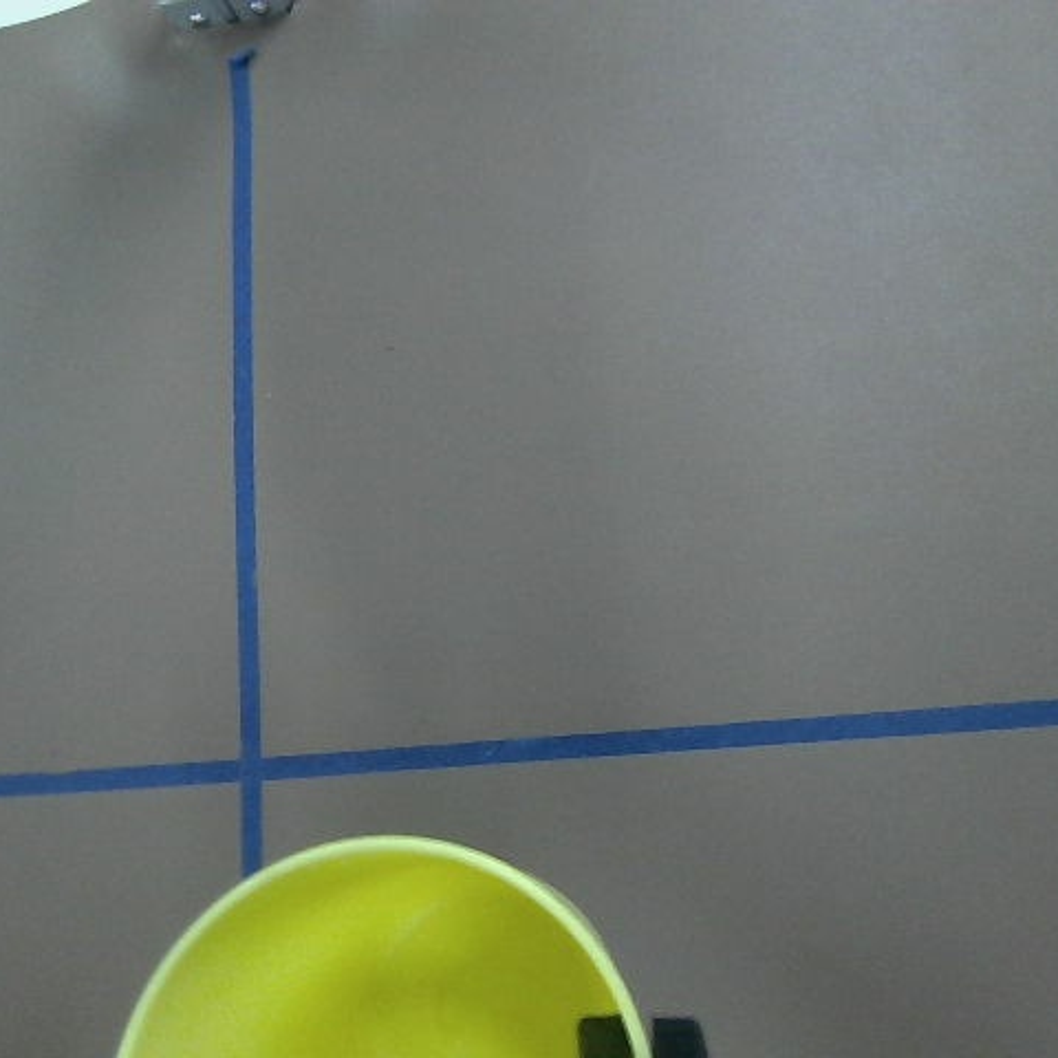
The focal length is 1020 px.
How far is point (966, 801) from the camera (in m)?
0.40
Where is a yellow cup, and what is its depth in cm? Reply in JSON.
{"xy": [369, 946], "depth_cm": 21.7}
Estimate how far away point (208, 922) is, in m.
0.19
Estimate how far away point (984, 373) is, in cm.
43.3
